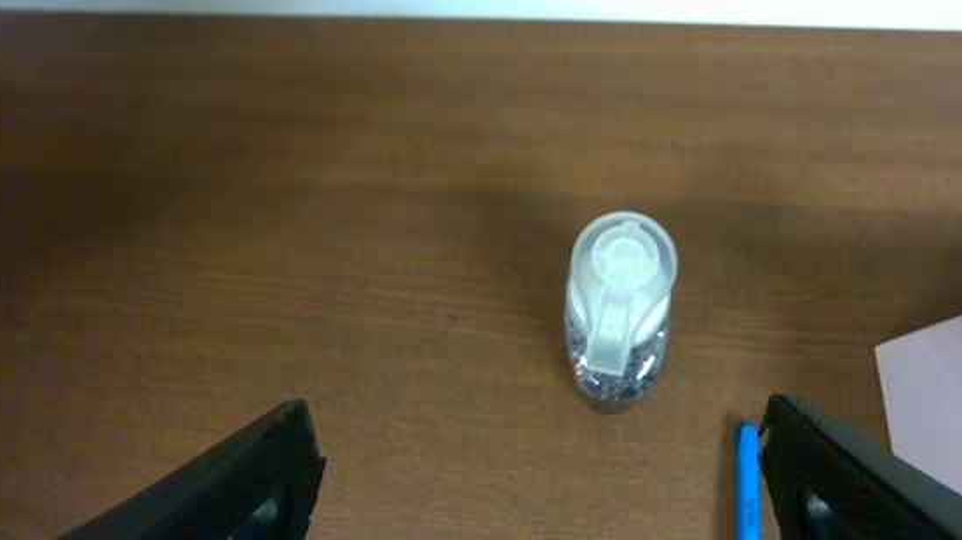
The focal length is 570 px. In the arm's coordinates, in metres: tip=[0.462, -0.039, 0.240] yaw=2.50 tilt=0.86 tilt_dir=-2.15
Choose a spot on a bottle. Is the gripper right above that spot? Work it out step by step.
Bottle: at (624, 253)
Where the gripper would land: (575, 456)
Offset right in the image ≈ 0.021 m
Offset up in the image ≈ 0.062 m
Image right, in the arm's axes = (cos(yaw), sin(yaw)) = (cos(2.50), sin(2.50)) = (-0.801, 0.598)
Image up, in the arm's axes = (-sin(yaw), cos(yaw)) = (-0.598, -0.801)
Move = offset right · image right + offset up · image up = 0.021 · (-0.801, 0.598) + 0.062 · (-0.598, -0.801) = (-0.054, -0.037) m
Goal = tip + move = (0.462, -0.039) + (-0.054, -0.037) = (0.408, -0.076) m
Distance to move = √((-0.054)² + (-0.037)²) = 0.065 m
Lined up (within 0.02 m)? 0.065 ≥ 0.02, so no
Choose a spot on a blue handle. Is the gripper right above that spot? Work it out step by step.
Blue handle: at (748, 481)
Where the gripper would land: (575, 456)
Offset right in the image ≈ 0.092 m
Offset up in the image ≈ -0.013 m
Image right, in the arm's axes = (cos(yaw), sin(yaw)) = (cos(2.50), sin(2.50)) = (-0.801, 0.598)
Image up, in the arm's axes = (-sin(yaw), cos(yaw)) = (-0.598, -0.801)
Move = offset right · image right + offset up · image up = 0.092 · (-0.801, 0.598) + (-0.013) · (-0.598, -0.801) = (-0.066, 0.065) m
Goal = tip + move = (0.462, -0.039) + (-0.066, 0.065) = (0.396, 0.026) m
Distance to move = √((-0.066)² + 0.065²) = 0.093 m
Lined up (within 0.02 m)? 0.093 ≥ 0.02, so no
